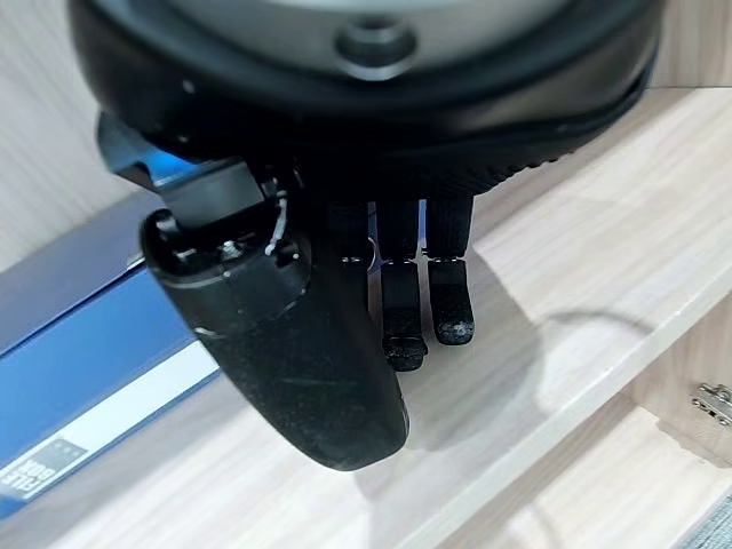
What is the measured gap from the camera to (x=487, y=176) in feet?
0.221

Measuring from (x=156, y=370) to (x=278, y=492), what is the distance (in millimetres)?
87

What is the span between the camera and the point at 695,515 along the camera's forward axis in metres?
0.309

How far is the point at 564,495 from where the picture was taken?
1.163ft

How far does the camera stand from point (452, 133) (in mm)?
51

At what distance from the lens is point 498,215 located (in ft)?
0.639

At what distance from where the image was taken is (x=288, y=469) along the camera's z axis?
0.133 meters

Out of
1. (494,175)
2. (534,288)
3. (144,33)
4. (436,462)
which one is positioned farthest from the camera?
(534,288)

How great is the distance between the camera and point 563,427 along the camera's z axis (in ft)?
0.366

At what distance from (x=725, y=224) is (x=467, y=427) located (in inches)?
5.06

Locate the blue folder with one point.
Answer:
[80, 366]

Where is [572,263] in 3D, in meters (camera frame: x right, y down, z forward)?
(0.090, -0.010, 0.150)

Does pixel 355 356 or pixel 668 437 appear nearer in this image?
pixel 355 356

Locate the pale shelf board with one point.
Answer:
(571, 252)

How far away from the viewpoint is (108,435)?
0.570ft

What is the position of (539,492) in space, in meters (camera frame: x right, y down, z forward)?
(0.185, 0.220, 0.365)

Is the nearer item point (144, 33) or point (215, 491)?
point (144, 33)

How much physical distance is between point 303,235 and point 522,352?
0.345 ft

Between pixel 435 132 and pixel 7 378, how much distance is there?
184mm
